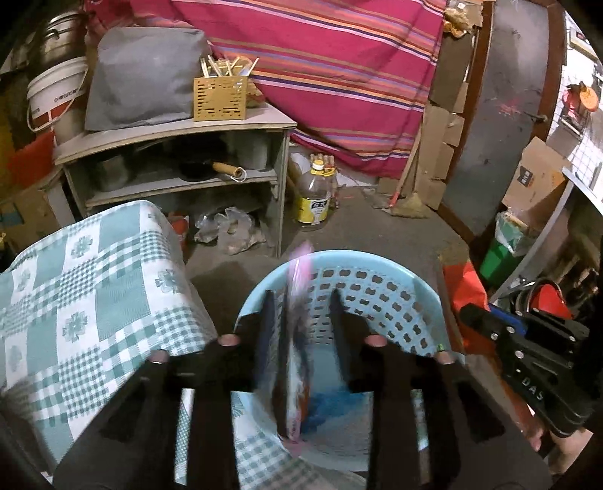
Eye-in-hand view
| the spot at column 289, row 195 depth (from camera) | 1.138 m |
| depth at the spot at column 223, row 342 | 0.078 m |
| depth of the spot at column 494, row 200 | 1.025 m |
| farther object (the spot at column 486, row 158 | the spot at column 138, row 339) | The spot at column 486, row 158 |
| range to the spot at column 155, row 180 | 0.665 m |
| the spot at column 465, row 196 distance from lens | 1.224 m |
